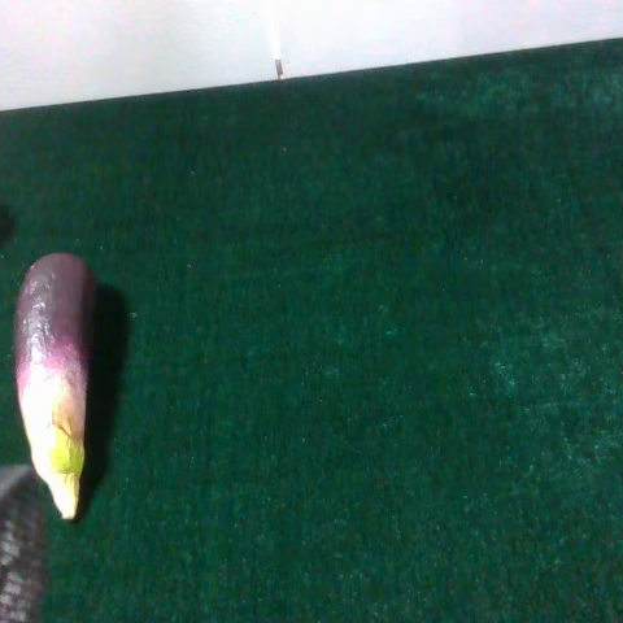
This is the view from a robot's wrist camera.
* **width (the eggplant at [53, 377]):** 39 millimetres
